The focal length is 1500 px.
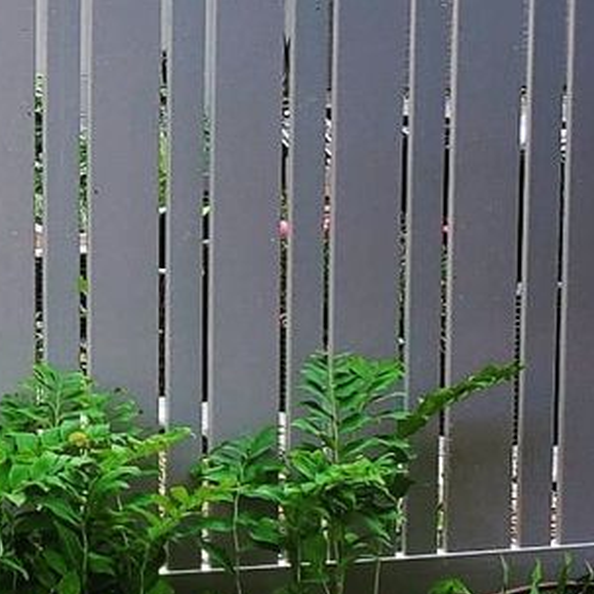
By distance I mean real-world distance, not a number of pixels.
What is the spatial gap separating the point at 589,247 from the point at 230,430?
2.64 feet

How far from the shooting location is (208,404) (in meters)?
2.82

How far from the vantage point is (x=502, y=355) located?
299cm

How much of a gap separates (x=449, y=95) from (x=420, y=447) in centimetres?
69

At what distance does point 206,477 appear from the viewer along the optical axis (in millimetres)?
2640

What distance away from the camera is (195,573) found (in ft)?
9.25

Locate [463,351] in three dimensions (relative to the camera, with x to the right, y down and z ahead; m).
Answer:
(0.32, 0.10, 2.96)

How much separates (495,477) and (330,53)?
2.94 ft

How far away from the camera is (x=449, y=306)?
2944 mm

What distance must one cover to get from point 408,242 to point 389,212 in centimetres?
7

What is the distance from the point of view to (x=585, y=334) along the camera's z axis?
3.05 m

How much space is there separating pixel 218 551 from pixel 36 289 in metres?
0.58

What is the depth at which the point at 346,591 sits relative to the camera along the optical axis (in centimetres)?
293

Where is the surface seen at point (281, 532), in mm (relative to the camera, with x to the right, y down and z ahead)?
(-30, 411, 2677)

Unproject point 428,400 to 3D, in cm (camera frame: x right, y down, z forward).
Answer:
(23, 18, 275)

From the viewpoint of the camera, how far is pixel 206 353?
2.82m

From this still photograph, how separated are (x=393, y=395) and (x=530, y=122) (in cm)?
59

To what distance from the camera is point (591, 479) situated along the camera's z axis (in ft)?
10.2
